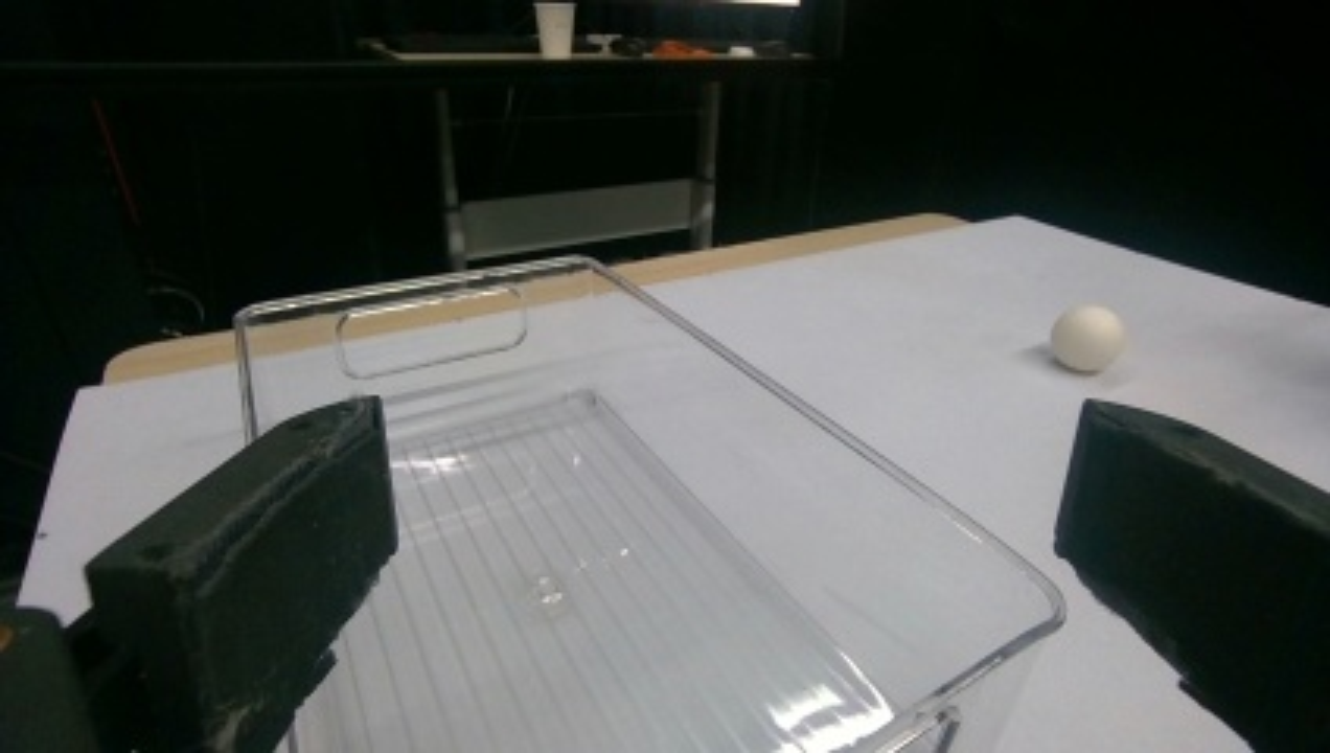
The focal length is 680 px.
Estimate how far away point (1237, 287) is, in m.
0.576
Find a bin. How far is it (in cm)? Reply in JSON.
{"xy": [628, 550], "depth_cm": 27.7}
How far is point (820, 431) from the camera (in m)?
0.218
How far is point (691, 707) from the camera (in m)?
0.216
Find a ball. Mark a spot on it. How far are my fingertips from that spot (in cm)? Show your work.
Where the fingertips would meet: at (723, 421), depth ≈ 11.4 cm
Ball: at (1086, 337), depth ≈ 40.3 cm
Ahead = object depth − fingertip depth = 40.3 − 11.4 = 28.9 cm
Right of the fingertips ≈ 24.2 cm
Down from the fingertips ≈ -3.1 cm
Total distance = √(ahead² + right² + down²) = √(28.9² + 24.2² + (-3.1)²) = 37.8 cm
